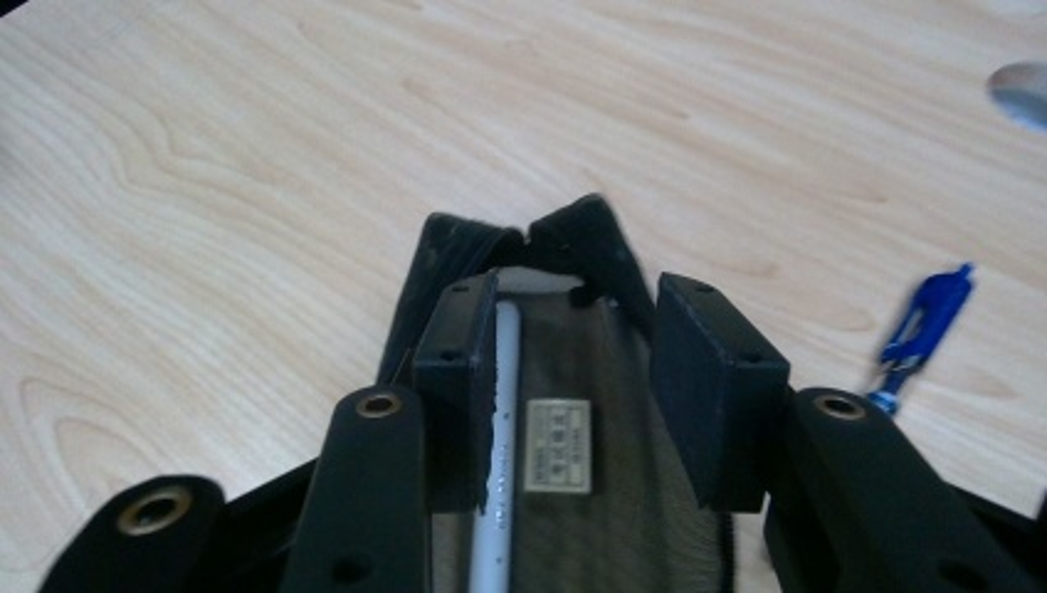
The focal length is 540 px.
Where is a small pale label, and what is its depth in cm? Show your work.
Position in the image: (559, 445)
Endpoints: (558, 399), (558, 492)
Span in pixels = 492 - 399 = 93 px
Real span ≈ 3.4 cm
Depth = focal length * real span / span in pixels = 540 * 3.4 / 93 = 19.7 cm
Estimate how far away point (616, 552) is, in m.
0.18
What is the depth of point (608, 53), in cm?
29.7
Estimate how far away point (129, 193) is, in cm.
27.1
